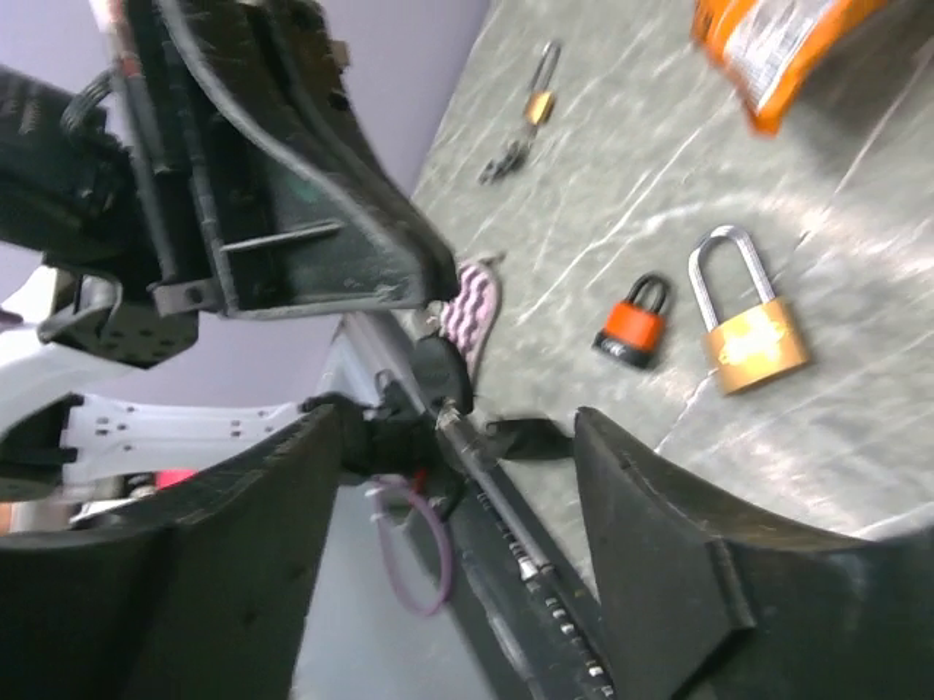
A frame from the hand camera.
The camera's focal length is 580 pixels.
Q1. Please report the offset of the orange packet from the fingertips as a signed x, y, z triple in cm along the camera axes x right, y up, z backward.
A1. (17.0, 19.1, -17.4)

